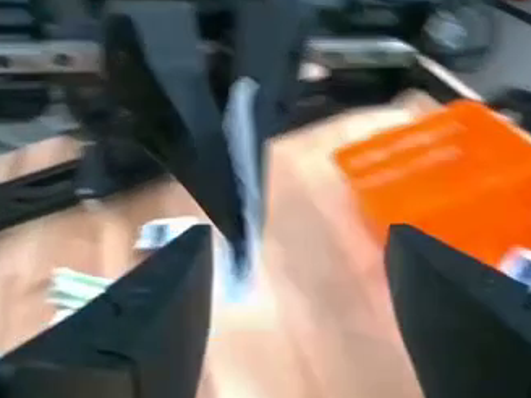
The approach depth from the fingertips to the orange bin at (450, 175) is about 37.3 cm.
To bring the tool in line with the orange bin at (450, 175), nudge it right.
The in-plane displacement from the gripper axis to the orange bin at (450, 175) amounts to 17.8 cm to the right and 14.3 cm down.
